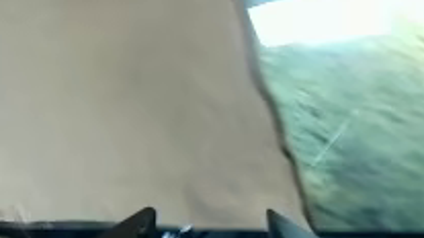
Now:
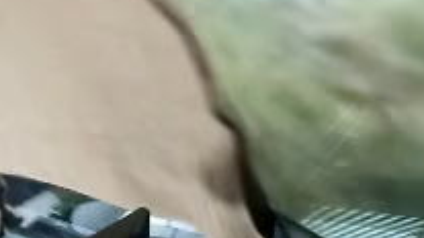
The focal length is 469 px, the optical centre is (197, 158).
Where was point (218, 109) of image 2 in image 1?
[285, 149]
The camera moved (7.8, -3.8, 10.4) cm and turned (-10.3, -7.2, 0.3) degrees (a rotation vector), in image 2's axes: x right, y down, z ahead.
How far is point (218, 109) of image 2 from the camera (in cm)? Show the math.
In image 1: (285, 149)
Lens distortion: small
With the camera's turn undone = (285, 149) rotated by (10.3, 7.2, -0.3) degrees = (350, 61)
Parallax in x = 350 - 218 = 132 px
Pixels from centre = 350 - 197 = 153 px
Depth = (focal length * move right - pixels from centre * move ahead) / parallax = (469 * 7.8 - 153 * 10.4) / 132 = (3658.2 - 1591.2) / 132 = 2067 / 132 = 15.7 cm
